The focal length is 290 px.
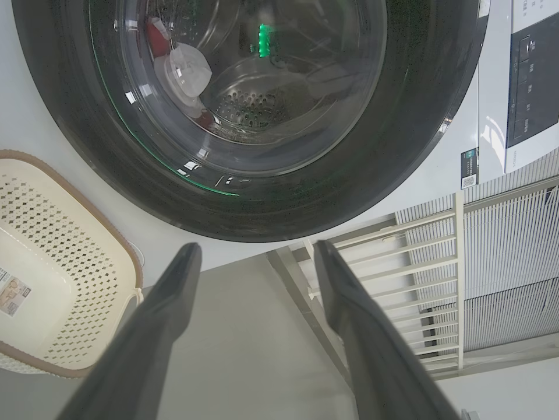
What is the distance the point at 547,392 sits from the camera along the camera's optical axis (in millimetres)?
2222

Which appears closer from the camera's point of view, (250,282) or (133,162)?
(133,162)

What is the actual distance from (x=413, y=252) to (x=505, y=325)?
1.244 m

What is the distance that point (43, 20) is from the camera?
0.276m

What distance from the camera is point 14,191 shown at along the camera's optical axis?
398 millimetres

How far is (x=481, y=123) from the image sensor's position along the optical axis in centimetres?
40.3

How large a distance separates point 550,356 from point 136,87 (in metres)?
3.460

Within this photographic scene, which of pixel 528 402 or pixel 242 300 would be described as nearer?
pixel 242 300

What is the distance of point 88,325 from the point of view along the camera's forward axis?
0.440 meters

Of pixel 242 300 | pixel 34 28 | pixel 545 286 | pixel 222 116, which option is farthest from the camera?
pixel 545 286

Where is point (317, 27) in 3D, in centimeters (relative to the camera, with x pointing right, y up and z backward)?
(4.8, 23.2, -37.3)

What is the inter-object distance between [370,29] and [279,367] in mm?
1356

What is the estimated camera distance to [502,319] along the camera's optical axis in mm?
2161

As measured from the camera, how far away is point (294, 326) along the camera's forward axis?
1711 millimetres

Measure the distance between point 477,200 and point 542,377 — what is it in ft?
6.392

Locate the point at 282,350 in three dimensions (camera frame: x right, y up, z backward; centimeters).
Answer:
(1.8, -72.2, -141.3)

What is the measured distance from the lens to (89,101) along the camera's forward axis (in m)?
0.326

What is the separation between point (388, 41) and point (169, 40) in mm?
295

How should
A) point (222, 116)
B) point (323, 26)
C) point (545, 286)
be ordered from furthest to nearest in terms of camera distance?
point (545, 286), point (222, 116), point (323, 26)

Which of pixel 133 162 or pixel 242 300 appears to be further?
pixel 242 300

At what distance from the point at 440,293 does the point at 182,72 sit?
2014 mm

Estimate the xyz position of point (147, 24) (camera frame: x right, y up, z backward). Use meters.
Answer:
(-0.180, 0.254, -0.379)

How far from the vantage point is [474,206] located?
1555 mm
